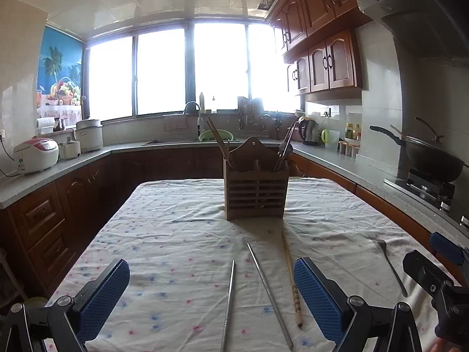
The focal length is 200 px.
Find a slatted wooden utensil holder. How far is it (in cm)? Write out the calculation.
Position in the image: (254, 191)
Opposite edges: (254, 138), (258, 216)
Apparent span = √((258 - 254)² + (216 - 138)²) = 78 px
Physical span ≈ 19.1 cm
Depth = focal length · physical span / apparent span = 200 · 19.1 / 78 = 49.0 cm
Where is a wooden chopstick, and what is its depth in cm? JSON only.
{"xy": [286, 248], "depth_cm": 35.0}
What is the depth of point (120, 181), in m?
1.624
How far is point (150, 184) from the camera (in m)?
0.731
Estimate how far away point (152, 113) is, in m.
2.085
